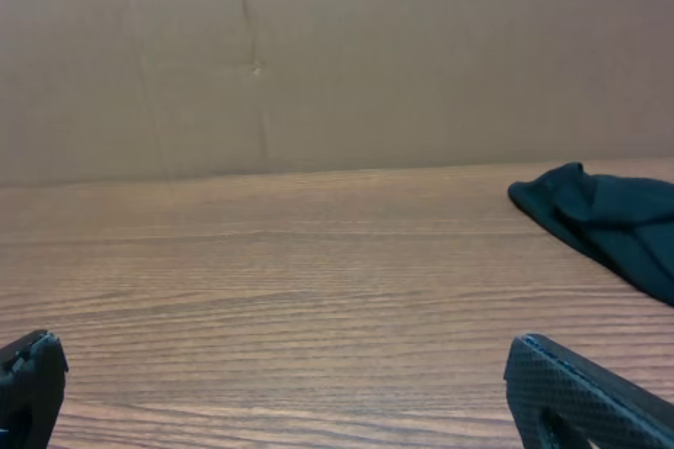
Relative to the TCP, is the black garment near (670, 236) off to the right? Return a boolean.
True
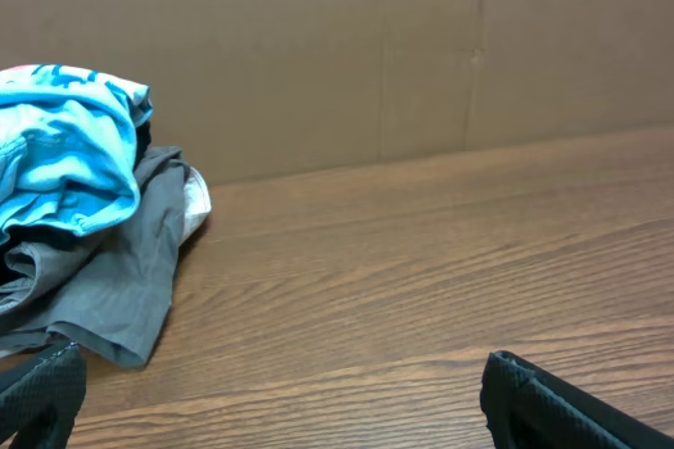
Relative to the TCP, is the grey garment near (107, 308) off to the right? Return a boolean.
False
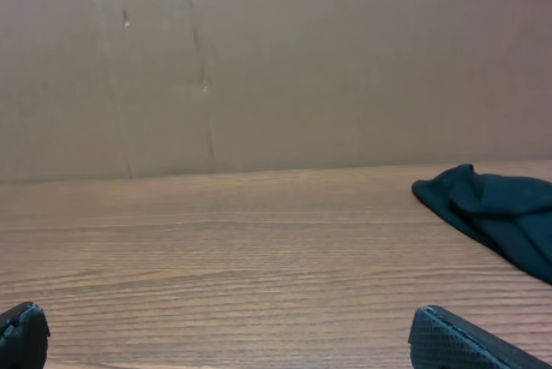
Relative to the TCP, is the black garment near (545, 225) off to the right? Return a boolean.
True
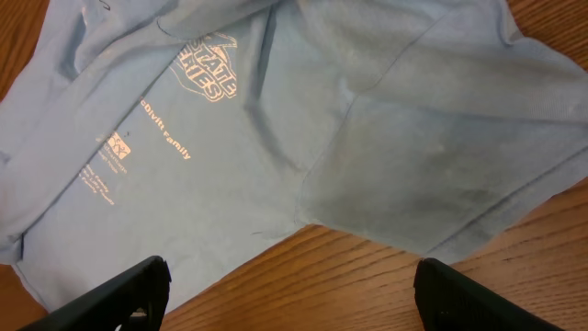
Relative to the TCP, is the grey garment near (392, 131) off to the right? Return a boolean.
True
